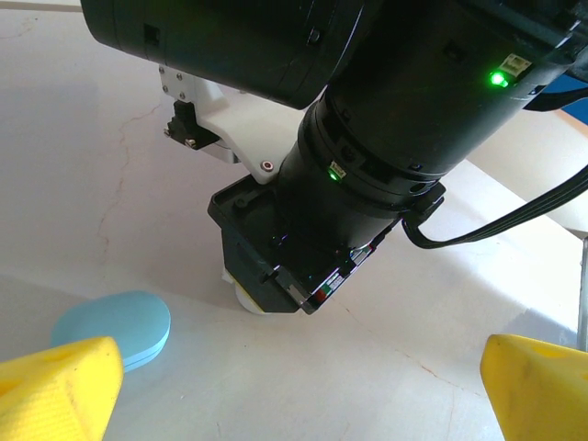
gripper tip distance to the light blue charging case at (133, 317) ... 14.0cm
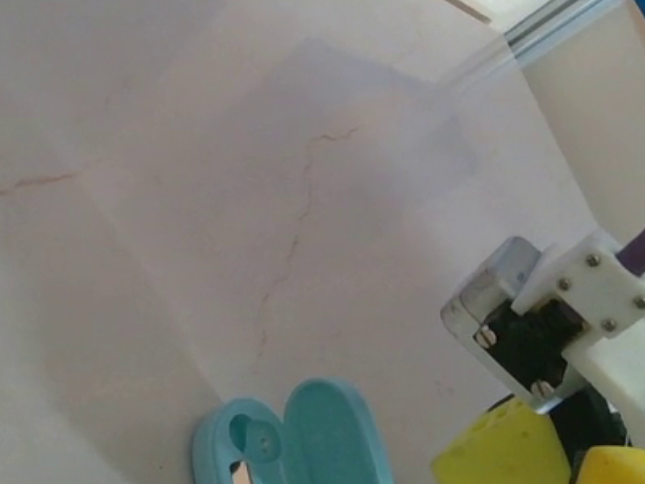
gripper tip distance to the light blue charging case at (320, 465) ... 14.7cm
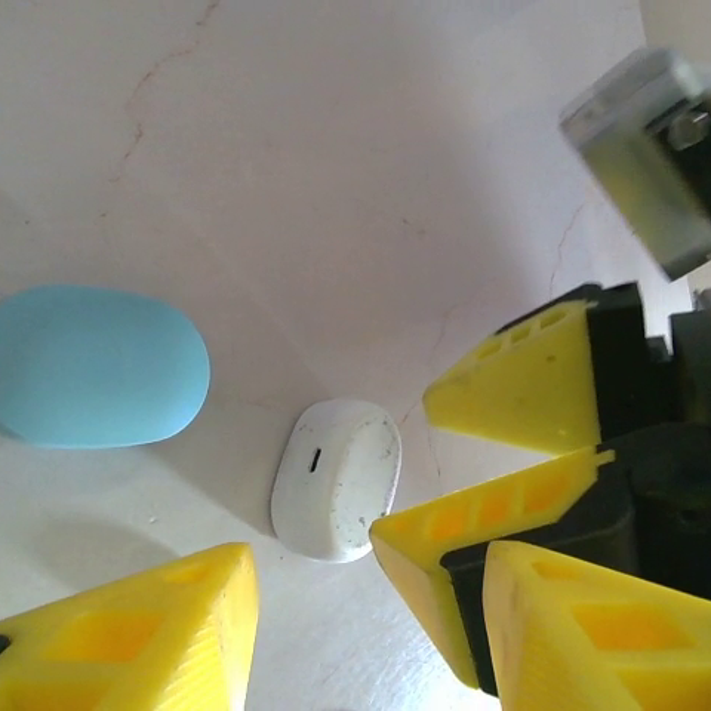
gripper tip distance to the light blue charging case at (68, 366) ... 9.1cm
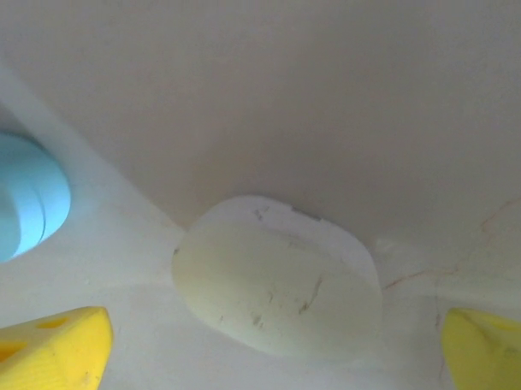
gripper tip distance to the light blue oval case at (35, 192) ... 8.5cm
